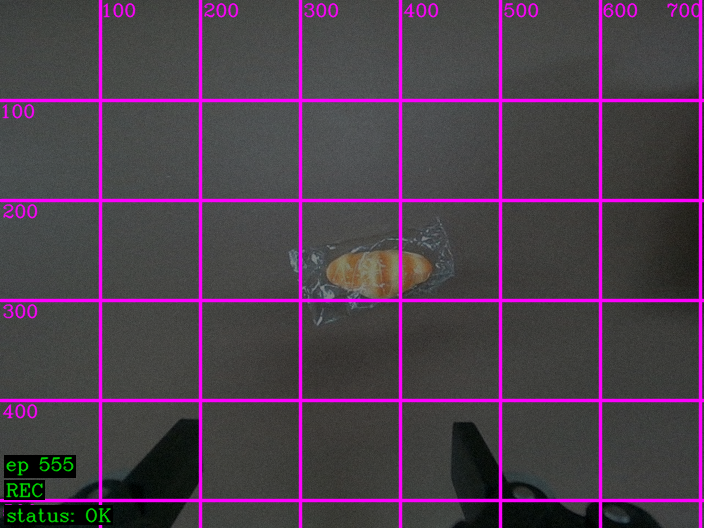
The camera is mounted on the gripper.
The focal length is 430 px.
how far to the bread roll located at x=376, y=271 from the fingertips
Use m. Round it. Around 0.37 m.
